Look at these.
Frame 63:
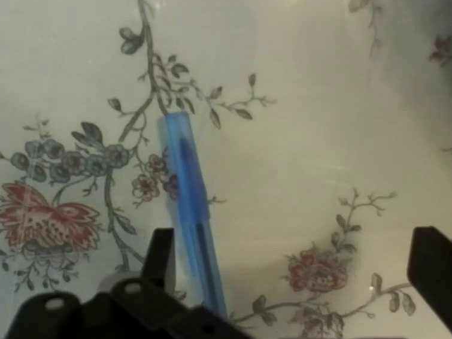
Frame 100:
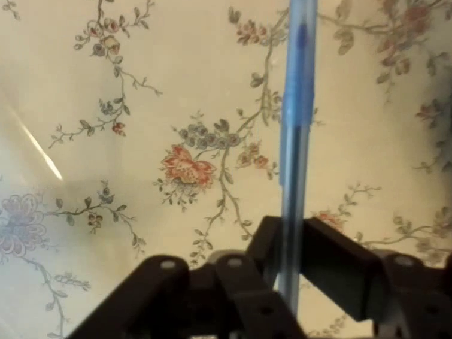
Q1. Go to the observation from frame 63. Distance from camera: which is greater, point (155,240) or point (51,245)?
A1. point (51,245)

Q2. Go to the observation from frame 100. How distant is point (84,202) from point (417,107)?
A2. 23.5 cm

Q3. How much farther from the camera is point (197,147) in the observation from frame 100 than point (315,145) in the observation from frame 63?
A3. 12.2 cm

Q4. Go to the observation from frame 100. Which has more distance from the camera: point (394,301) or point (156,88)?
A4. point (156,88)

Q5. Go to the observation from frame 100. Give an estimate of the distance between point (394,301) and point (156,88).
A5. 21.4 cm

